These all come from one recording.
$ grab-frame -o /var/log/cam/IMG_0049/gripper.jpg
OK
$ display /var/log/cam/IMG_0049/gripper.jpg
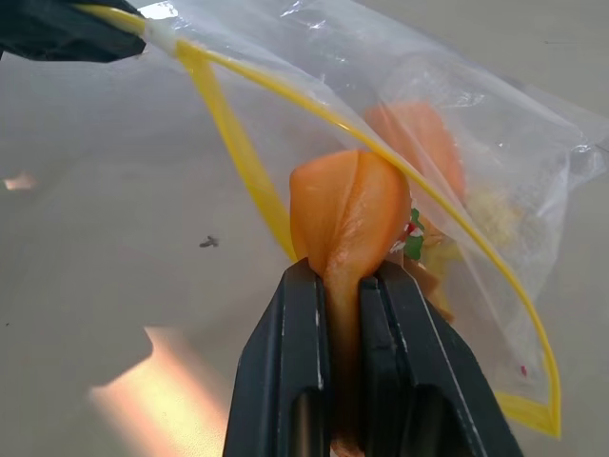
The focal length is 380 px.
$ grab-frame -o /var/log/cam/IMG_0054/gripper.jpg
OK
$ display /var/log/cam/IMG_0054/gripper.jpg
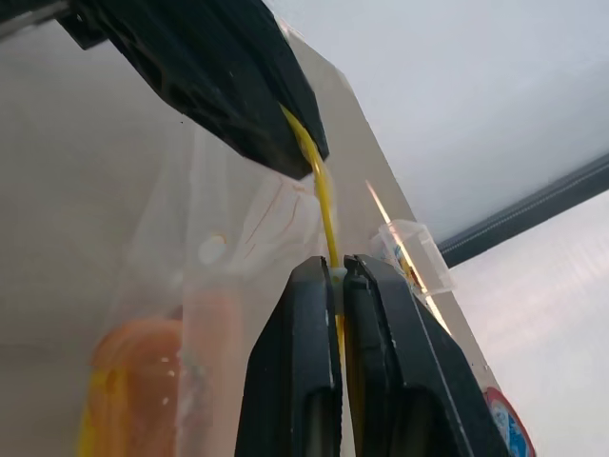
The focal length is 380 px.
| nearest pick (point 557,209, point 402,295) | Point 402,295 |
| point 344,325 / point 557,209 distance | 87 cm |
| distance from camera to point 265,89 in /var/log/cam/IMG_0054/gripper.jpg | 9 cm |
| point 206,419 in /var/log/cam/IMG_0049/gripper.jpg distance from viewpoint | 14 cm |
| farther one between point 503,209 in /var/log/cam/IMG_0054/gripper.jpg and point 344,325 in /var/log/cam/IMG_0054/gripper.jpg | Point 503,209 in /var/log/cam/IMG_0054/gripper.jpg |
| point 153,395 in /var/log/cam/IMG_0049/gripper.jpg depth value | 14 cm |
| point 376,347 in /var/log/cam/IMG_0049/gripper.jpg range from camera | 6 cm |
